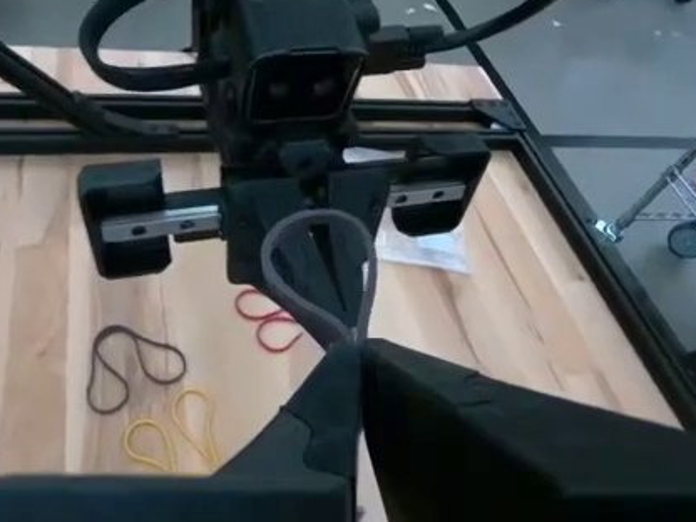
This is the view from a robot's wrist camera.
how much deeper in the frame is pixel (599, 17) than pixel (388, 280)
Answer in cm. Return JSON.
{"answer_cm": 240.8}
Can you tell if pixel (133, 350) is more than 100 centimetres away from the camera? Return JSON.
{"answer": false}
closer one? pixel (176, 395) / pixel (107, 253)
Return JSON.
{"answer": "pixel (107, 253)"}
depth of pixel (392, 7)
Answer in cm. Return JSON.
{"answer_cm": 250.3}
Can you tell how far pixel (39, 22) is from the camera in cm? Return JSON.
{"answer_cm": 179.7}
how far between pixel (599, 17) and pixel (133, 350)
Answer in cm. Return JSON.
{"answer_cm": 323.0}
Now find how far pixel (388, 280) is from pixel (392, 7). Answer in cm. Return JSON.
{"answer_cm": 229.1}
